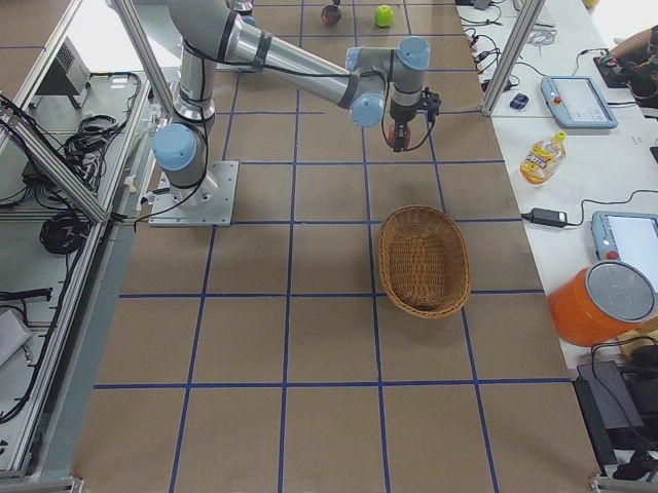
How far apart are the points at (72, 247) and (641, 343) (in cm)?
229.3
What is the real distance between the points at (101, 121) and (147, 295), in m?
1.769
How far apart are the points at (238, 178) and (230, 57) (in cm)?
55.0
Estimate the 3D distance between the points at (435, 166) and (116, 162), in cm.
181.2
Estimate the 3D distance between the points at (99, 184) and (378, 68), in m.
1.824
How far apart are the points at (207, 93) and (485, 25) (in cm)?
149.1
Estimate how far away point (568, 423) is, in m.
0.894
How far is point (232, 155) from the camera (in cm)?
131.5
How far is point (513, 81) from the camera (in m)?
1.608
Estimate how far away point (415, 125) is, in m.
1.388
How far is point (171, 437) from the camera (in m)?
0.889
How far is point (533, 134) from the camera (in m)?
1.460
